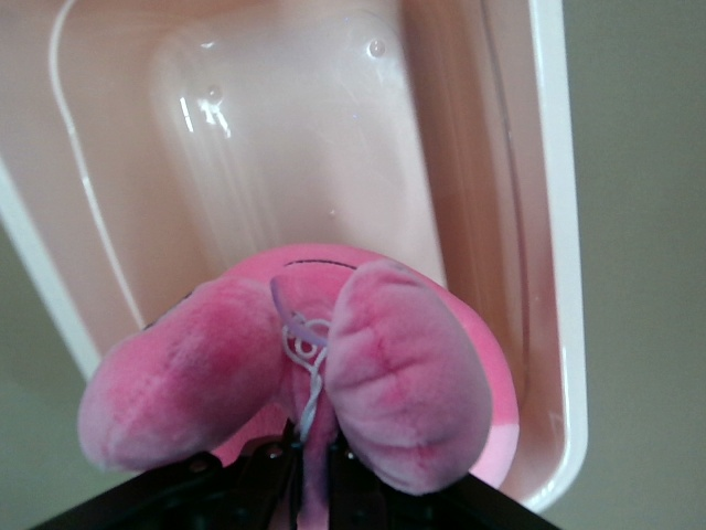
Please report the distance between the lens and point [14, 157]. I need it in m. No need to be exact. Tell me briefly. Measured from the camera, point [14, 157] is 0.18 m away.
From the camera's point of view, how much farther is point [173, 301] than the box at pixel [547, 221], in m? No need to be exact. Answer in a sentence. Point [173, 301] is farther from the camera than the box at pixel [547, 221] by 0.09 m.
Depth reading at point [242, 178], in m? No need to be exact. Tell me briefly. The scene depth at point [242, 178] is 0.31 m.
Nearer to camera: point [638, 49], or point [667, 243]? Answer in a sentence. In this photo, of point [638, 49] and point [667, 243], the one closer to the camera is point [638, 49].
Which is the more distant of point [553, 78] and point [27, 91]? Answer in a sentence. As for point [553, 78] and point [27, 91], the farther away is point [27, 91].
